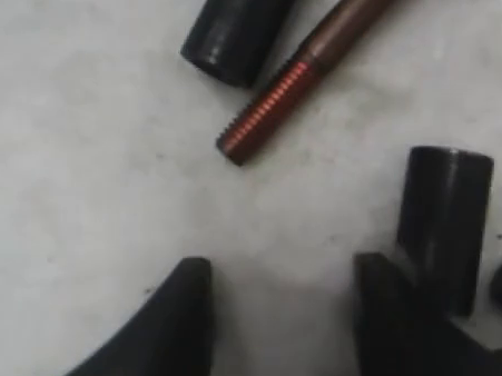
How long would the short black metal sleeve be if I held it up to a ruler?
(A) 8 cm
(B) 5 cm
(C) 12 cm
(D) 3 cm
(D)

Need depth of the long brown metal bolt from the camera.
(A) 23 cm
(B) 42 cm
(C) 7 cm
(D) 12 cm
(D)

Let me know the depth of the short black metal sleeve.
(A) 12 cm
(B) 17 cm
(A)

